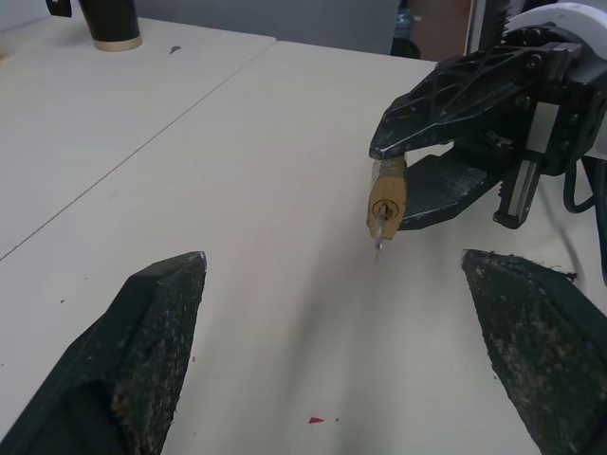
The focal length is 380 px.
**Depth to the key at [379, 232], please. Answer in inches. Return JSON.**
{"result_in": 4.5}

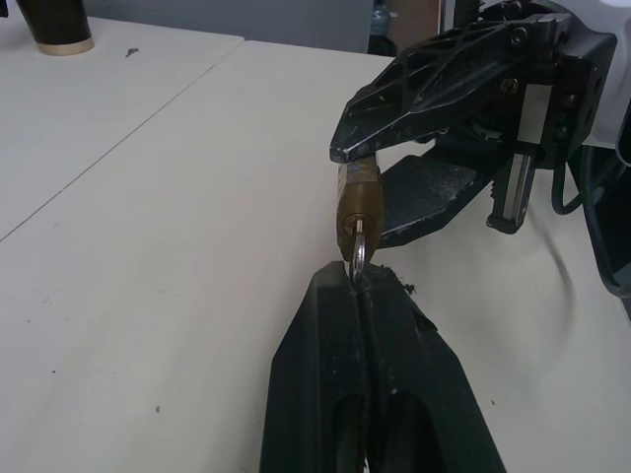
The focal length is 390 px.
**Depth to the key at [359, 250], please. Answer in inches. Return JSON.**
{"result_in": 3.6}

